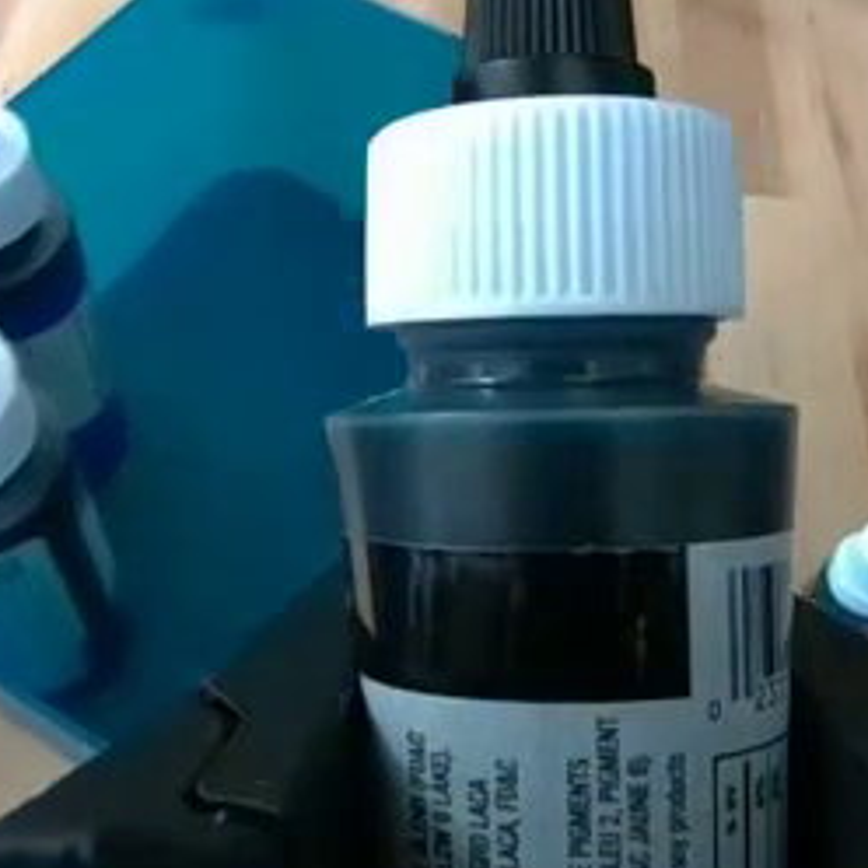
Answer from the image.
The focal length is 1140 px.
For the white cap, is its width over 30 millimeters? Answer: no
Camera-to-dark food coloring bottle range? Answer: 68 millimeters
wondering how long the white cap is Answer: 26 millimeters
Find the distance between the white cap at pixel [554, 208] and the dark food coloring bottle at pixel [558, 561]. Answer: 22 millimeters
